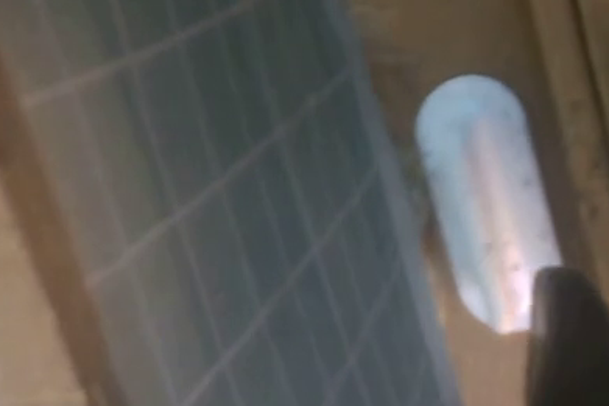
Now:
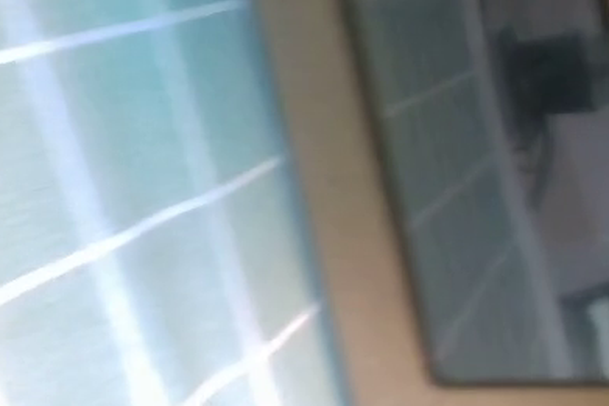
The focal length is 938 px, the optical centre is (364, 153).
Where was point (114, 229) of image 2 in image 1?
out of view
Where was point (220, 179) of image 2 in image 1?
out of view
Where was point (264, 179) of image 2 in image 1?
out of view
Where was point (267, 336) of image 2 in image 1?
out of view
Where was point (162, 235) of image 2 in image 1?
out of view
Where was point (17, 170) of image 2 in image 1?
out of view
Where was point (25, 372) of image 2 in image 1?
out of view
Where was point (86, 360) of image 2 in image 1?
out of view
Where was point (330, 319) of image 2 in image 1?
out of view
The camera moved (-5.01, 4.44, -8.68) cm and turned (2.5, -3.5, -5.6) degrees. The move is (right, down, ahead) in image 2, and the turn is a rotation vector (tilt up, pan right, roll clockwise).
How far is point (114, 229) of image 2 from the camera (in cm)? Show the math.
Match in image 1: out of view, so can't triangulate
Estimated depth ≈ 22.9 cm
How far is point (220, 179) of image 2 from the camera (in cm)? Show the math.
Match in image 1: out of view, so can't triangulate
Estimated depth ≈ 26.2 cm
